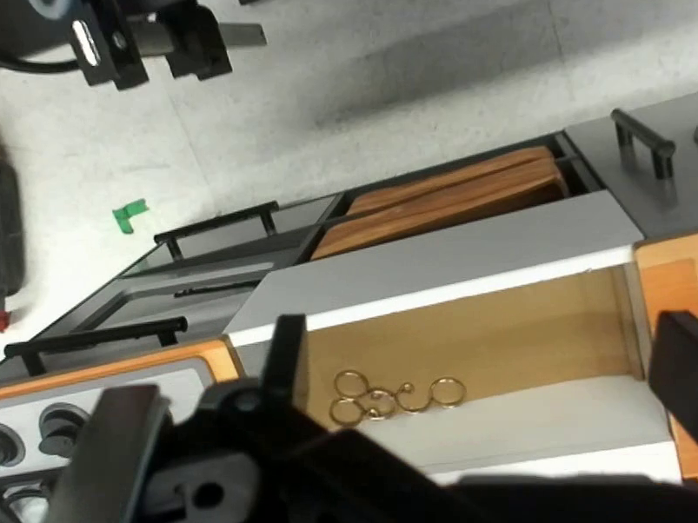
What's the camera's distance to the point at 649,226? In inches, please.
19.0
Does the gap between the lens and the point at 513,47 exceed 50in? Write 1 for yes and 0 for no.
0
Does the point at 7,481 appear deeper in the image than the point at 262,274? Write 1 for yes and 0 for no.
0
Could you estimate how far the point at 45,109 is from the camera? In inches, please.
45.0
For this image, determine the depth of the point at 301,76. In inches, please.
40.8
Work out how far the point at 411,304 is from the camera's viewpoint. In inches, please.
20.6
